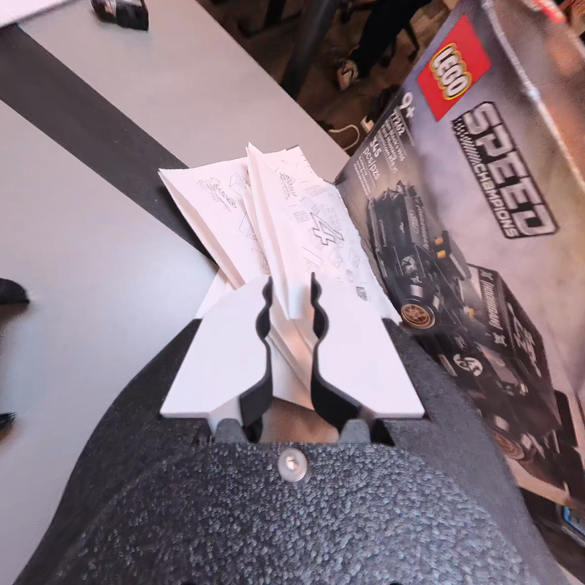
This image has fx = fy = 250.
**Which of these is closer to the viewer: the point at (113, 407) or the point at (280, 384)?**
the point at (113, 407)

**Looking at this photo, is the point at (206, 259) farther from the camera than the point at (231, 344)? True or false?**
true

**Please tell me the depth of the point at (48, 108) as seen from the camera. I need it in mm.**
~154mm

**Need depth of the point at (52, 334) from the camera. I need it in mm.**
~126mm

**Tell me how far into the scene the point at (30, 111) sits, measured from the camera. I need it in mm.**
~149mm

**How far is the point at (231, 344) located from the point at (206, 259)? I need it in mm.**
~103mm

